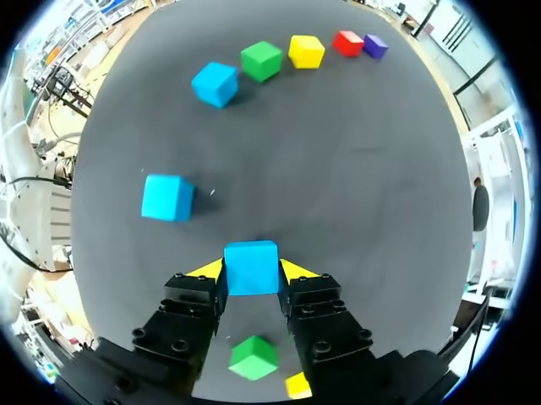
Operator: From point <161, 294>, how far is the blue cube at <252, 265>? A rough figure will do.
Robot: 11 cm
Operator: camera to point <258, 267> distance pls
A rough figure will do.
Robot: 10 cm
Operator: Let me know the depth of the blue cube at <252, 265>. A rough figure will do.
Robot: 10 cm
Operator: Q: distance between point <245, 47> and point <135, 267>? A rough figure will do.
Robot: 28 cm
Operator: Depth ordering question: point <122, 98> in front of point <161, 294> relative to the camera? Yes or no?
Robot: No
